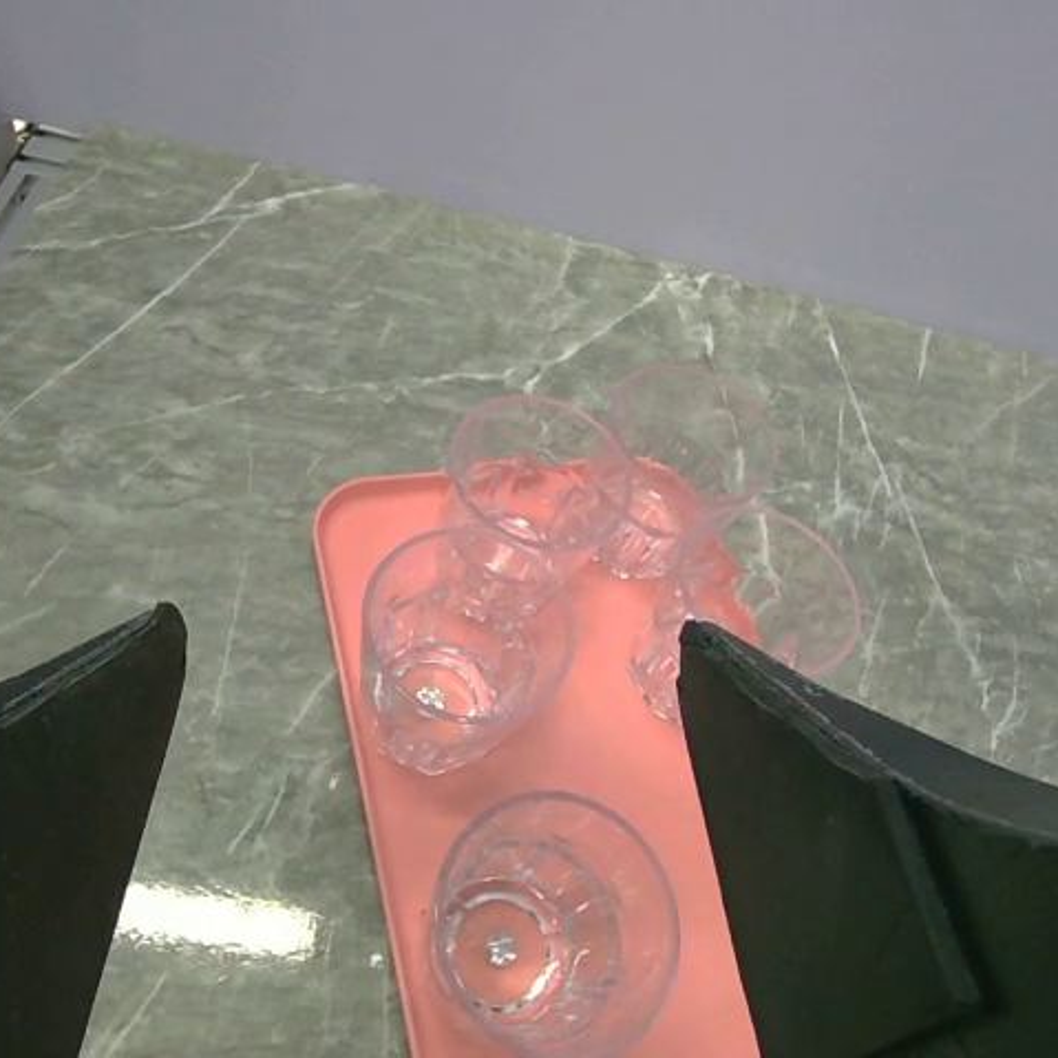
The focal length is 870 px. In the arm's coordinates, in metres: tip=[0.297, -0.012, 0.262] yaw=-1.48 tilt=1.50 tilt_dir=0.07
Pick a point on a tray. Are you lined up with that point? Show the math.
Tray: at (361, 553)
Where the gripper would land if lowered straight down: (317, 923)
Offset right in the image ≈ 0.003 m
Offset up in the image ≈ 0.175 m
Image right, in the arm's axes = (cos(yaw), sin(yaw)) = (cos(-1.48), sin(-1.48)) = (0.091, -0.996)
Image up, in the arm's axes = (-sin(yaw), cos(yaw)) = (0.996, 0.091)
Move = offset right * image right + offset up * image up = 0.003 * (0.091, -0.996) + 0.175 * (0.996, 0.091) = (0.175, 0.013) m
New position = tip + move = (0.297, -0.012) + (0.175, 0.013) = (0.472, 0.001) m
Length of the move = sqrt(0.175^2 + 0.013^2) = 0.175 m
Lined up (within 0.02 m)? 0.175 >= 0.02, so no
